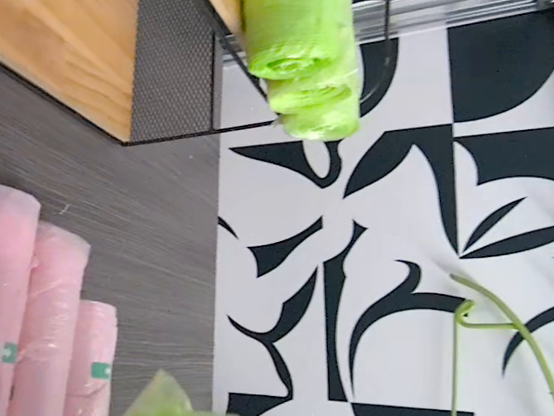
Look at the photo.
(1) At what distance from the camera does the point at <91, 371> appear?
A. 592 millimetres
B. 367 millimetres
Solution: B
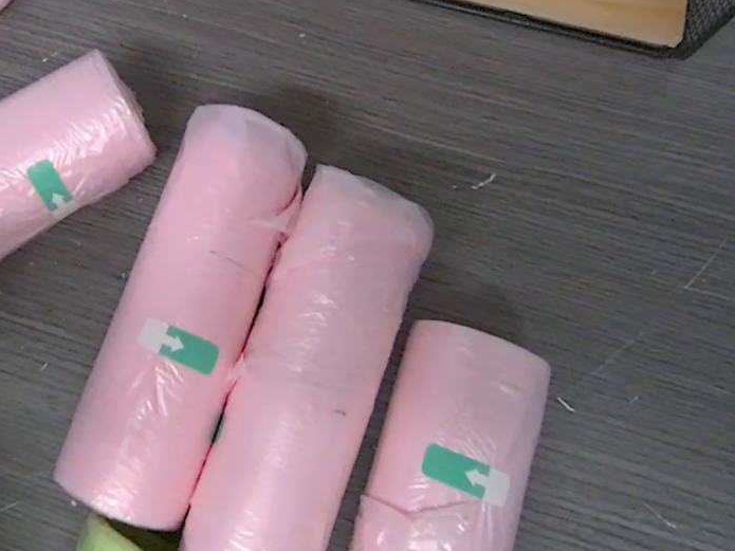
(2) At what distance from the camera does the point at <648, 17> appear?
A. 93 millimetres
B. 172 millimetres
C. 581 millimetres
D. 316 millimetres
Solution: D
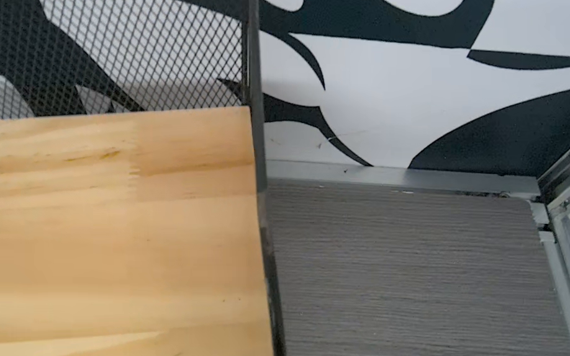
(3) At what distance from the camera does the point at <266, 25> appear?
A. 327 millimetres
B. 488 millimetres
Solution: A
